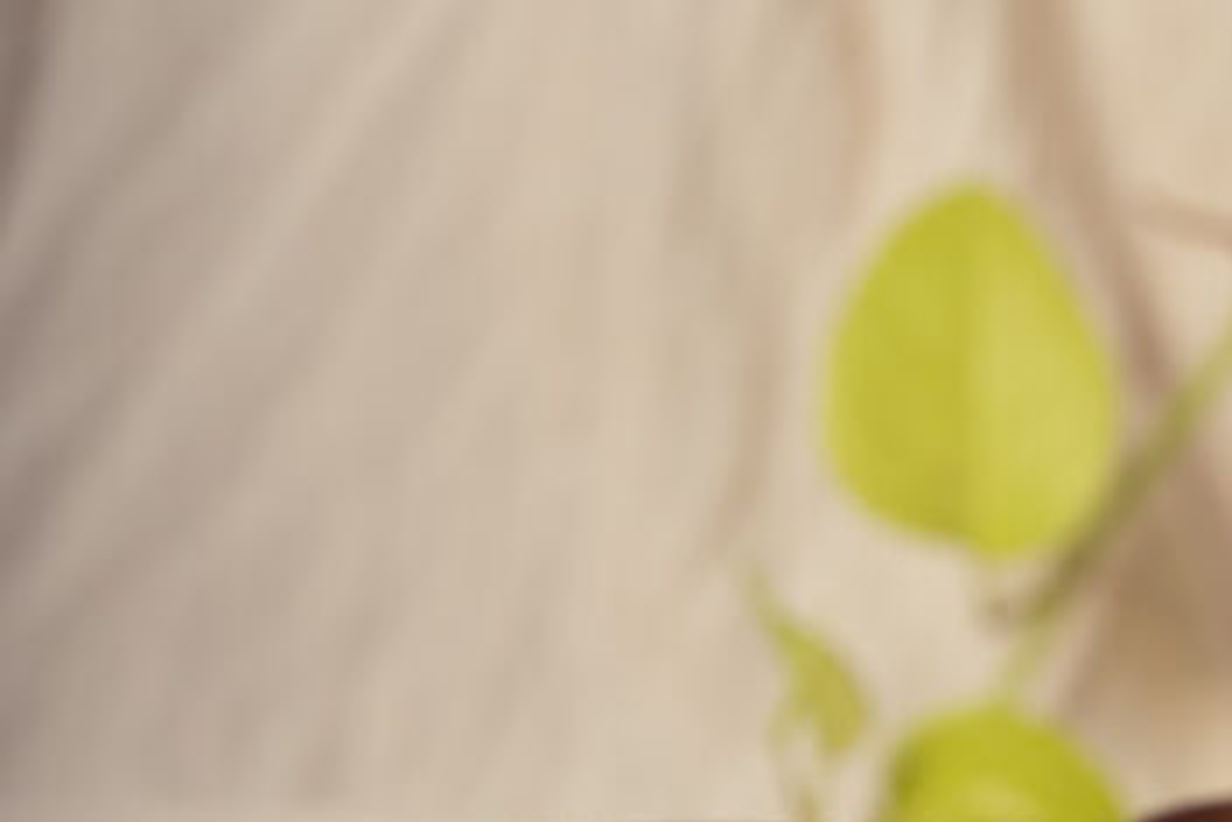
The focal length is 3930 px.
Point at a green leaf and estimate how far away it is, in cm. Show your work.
Position in the image: (971, 383)
Edge pixels: (932, 204), (1006, 554)
Apparent size = sqrt((1006 - 932)^2 + (554 - 204)^2) = 358 px
Real size: about 8.1 cm
Depth = focal length * real size / apparent size = 3930 * 8.1 / 358 = 88.9 cm
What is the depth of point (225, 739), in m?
0.992
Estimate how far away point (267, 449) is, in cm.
98.4
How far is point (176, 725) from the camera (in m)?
0.988
